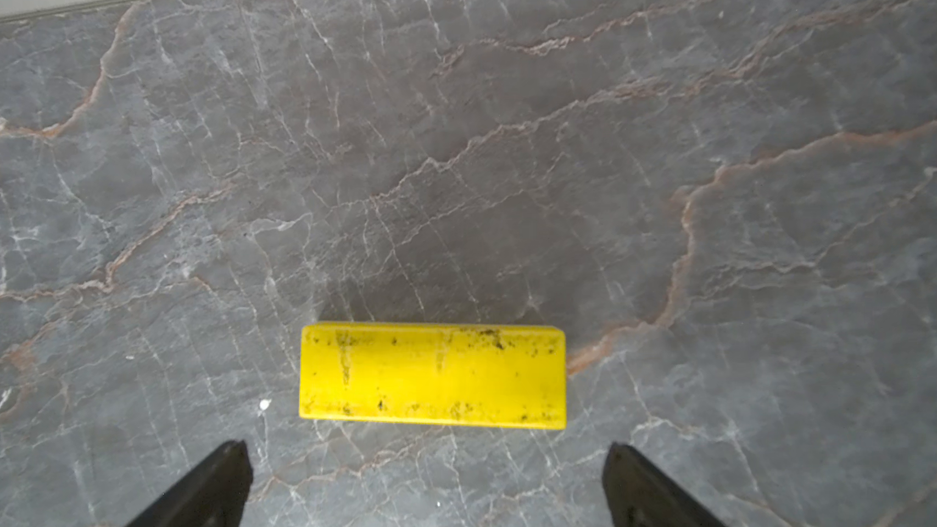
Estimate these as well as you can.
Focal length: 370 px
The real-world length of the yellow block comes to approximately 9 cm.
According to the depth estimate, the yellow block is 13 cm from the camera.
